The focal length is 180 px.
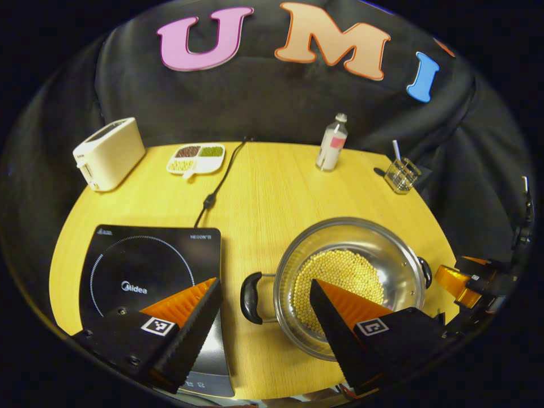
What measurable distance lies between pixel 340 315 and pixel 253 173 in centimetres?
44.6

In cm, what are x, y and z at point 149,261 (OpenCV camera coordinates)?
(-18.7, 10.0, 22.0)

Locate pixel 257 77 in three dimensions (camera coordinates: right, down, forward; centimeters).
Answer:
(-4.1, -46.1, 44.9)

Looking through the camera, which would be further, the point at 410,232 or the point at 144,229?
the point at 410,232

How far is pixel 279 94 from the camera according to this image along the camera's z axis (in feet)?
1.64

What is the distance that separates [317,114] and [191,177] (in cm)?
48.5

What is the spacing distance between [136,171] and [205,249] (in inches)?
16.40

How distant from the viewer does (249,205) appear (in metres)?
0.40

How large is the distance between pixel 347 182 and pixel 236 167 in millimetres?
323

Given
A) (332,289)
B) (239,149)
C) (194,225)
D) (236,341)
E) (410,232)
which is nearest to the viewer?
(332,289)

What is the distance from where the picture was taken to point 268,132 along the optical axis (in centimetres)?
61.3

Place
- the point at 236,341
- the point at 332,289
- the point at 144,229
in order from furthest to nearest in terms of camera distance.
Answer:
the point at 144,229
the point at 236,341
the point at 332,289

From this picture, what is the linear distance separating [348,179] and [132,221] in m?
0.59

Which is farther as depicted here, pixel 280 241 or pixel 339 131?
pixel 339 131

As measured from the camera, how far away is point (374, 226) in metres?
0.28

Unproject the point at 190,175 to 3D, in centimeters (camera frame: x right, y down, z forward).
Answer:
(-20.5, -8.3, 42.0)

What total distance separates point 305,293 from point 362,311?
0.628ft

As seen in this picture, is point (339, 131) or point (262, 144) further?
point (262, 144)

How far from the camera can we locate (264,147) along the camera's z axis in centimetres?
59.9

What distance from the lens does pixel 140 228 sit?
25.6 centimetres

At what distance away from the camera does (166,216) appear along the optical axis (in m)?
0.34

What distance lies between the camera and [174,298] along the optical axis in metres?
0.10

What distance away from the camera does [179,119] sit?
54.2 centimetres
